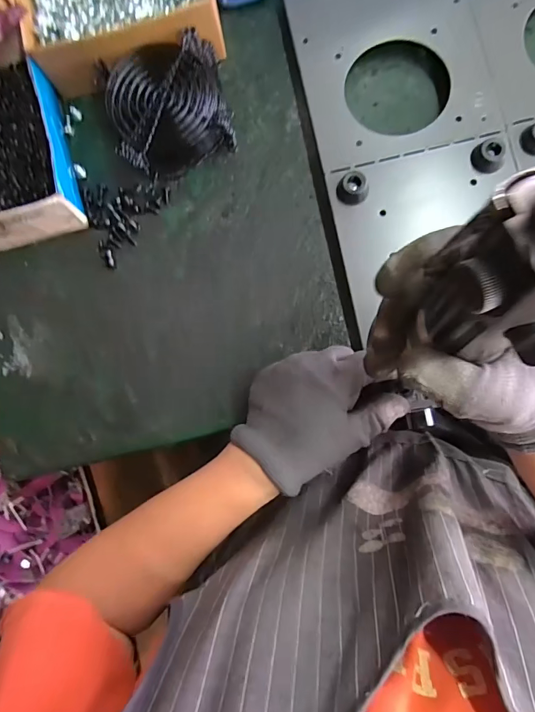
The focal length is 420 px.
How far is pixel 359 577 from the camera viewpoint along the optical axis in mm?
247

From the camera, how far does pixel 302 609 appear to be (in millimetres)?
221

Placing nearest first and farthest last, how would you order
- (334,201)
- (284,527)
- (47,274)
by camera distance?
(284,527) → (334,201) → (47,274)

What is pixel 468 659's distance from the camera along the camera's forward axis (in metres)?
0.194

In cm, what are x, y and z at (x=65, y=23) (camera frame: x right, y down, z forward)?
(-17.2, -28.2, 36.7)

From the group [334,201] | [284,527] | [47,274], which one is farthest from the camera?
[47,274]

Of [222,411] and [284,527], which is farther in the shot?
[222,411]

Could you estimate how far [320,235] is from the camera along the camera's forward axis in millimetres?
365

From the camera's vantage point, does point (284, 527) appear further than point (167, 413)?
No

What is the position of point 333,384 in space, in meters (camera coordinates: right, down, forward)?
(0.044, 0.019, 0.277)

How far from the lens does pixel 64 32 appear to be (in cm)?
36.4

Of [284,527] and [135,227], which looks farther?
[135,227]

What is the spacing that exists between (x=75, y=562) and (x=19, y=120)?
0.372 metres

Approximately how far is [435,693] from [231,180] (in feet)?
1.258

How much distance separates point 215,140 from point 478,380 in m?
0.322

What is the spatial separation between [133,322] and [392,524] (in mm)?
264

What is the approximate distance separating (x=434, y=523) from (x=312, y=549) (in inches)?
3.05

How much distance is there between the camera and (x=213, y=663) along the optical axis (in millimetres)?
199

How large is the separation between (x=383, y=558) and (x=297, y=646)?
81 millimetres

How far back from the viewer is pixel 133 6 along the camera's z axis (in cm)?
36.1

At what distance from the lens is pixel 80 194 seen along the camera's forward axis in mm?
386

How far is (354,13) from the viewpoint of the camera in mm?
367

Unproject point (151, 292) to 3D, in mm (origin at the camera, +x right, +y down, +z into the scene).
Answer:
(-101, -55, 366)
